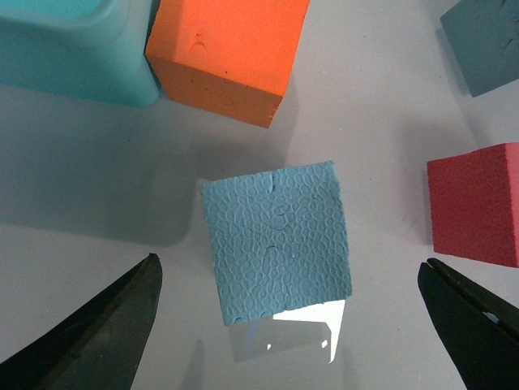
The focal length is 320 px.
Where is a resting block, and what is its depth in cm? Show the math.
Pixel: (276, 223)
Endpoints: (267, 172), (290, 309)
Span in pixels = √((290 − 267)² + (309 − 172)²) = 139 px
Actual span ≈ 5.5 cm
Distance = focal length × actual span ÷ span in pixels = 320 × 5.5 ÷ 139 = 12.7 cm
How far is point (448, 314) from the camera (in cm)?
8.8
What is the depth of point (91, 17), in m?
0.093
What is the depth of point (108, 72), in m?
0.136
